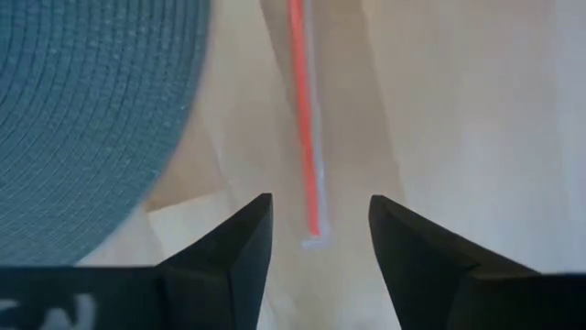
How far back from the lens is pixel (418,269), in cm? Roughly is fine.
7 centimetres
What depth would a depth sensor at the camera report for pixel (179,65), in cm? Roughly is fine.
16 centimetres
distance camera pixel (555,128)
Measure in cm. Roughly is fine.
18 centimetres
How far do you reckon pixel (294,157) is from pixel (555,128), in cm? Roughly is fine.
16 centimetres
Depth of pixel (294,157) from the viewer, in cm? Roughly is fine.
17 centimetres
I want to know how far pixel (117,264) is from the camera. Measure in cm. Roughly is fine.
18 centimetres
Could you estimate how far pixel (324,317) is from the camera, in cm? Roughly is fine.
19 centimetres
